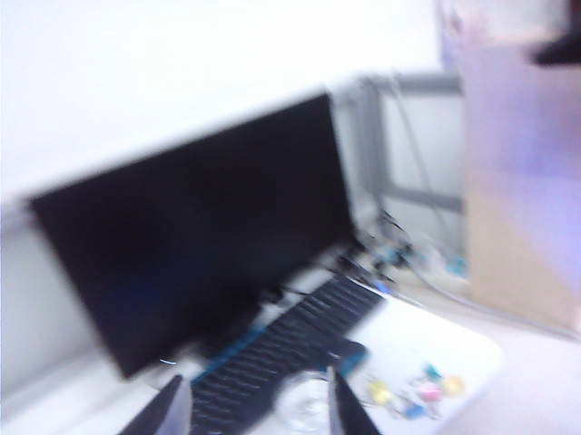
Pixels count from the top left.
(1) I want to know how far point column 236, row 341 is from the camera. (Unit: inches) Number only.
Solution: 30.2
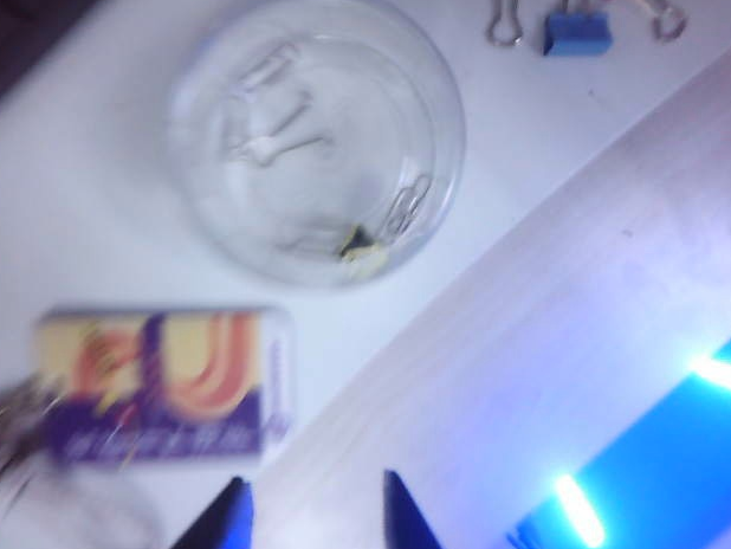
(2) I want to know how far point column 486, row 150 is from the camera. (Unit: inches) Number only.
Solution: 9.6
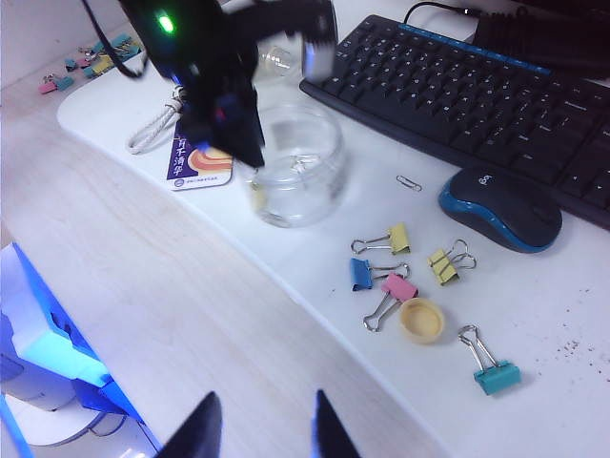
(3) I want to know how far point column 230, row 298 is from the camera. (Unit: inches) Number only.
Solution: 17.0
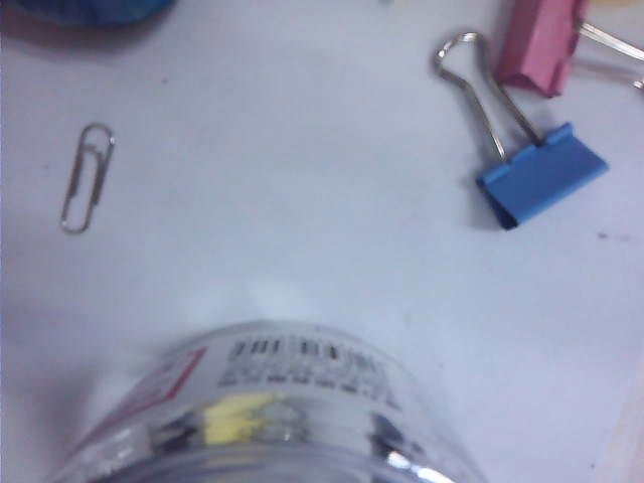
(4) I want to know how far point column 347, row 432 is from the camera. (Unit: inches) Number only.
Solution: 3.1
